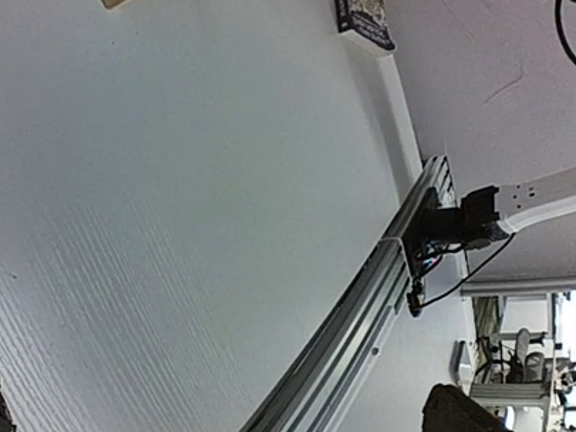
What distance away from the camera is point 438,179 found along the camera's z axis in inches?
35.24

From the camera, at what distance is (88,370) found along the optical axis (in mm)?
295

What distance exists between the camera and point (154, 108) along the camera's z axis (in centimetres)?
35.8

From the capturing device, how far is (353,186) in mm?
637

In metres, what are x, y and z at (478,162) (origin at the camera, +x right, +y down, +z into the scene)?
(0.377, -0.098, 0.908)

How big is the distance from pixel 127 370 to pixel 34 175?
151 millimetres

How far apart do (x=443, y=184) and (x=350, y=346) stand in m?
0.458

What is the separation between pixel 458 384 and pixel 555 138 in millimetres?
561

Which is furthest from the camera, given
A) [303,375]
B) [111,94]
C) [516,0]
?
[516,0]

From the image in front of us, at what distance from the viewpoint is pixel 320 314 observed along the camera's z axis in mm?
548

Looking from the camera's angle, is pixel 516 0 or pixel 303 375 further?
pixel 516 0

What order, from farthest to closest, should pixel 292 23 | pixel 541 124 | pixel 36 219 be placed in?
pixel 541 124 > pixel 292 23 > pixel 36 219

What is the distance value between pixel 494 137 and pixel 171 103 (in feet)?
2.291

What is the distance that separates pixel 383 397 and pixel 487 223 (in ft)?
0.985

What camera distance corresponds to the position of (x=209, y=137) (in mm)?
410

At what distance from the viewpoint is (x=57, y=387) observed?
0.899 ft

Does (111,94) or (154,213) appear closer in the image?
(111,94)

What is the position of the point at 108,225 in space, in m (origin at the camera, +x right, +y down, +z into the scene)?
(-0.122, 0.008, 0.317)

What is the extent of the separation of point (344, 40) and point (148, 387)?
0.529 meters

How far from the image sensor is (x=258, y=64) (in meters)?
0.479

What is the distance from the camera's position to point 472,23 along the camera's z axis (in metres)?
0.781

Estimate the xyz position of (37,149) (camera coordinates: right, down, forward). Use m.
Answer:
(-0.156, -0.040, 0.273)

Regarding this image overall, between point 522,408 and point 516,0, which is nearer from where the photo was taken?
point 516,0
